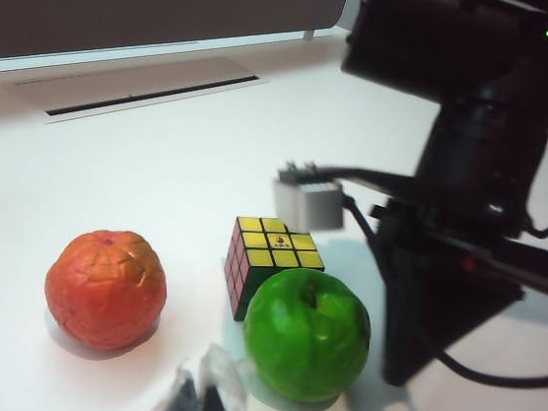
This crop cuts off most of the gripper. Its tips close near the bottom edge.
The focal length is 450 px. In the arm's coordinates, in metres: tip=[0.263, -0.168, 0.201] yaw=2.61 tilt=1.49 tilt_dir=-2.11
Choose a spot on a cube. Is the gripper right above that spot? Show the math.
Cube: pixel (264, 247)
Spot straight below the gripper: below the image
Gap right in the image: about 0.038 m
Gap up in the image: about 0.201 m
Image right, in the arm's axes = (cos(yaw), sin(yaw)) = (cos(2.61), sin(2.61)) = (-0.862, 0.507)
Image up, in the arm's axes = (-sin(yaw), cos(yaw)) = (-0.507, -0.862)
Move = gap right * image right + gap up * image up = 0.038 * (-0.862, 0.507) + 0.201 * (-0.507, -0.862) = (-0.135, -0.154) m
New position = tip + move = (0.263, -0.168) + (-0.135, -0.154) = (0.128, -0.322) m
Distance to move = sqrt((-0.135)^2 + (-0.154)^2) = 0.205 m
Lined up (within 0.02 m)? 0.205 >= 0.02, so no
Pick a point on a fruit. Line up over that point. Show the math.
Fruit: pixel (104, 285)
Spot straight below the gripper: below the image
Gap right in the image: about -0.059 m
Gap up in the image: about 0.137 m
Image right, in the arm's axes = (cos(yaw), sin(yaw)) = (cos(2.61), sin(2.61)) = (-0.862, 0.507)
Image up, in the arm's axes = (-sin(yaw), cos(yaw)) = (-0.507, -0.862)
Move = gap right * image right + gap up * image up = -0.059 * (-0.862, 0.507) + 0.137 * (-0.507, -0.862) = (-0.019, -0.148) m
New position = tip + move = (0.263, -0.168) + (-0.019, -0.148) = (0.244, -0.316) m
Distance to move = sqrt((-0.019)^2 + (-0.148)^2) = 0.149 m
Lined up to begin with (within 0.02 m)? 0.149 >= 0.02, so no
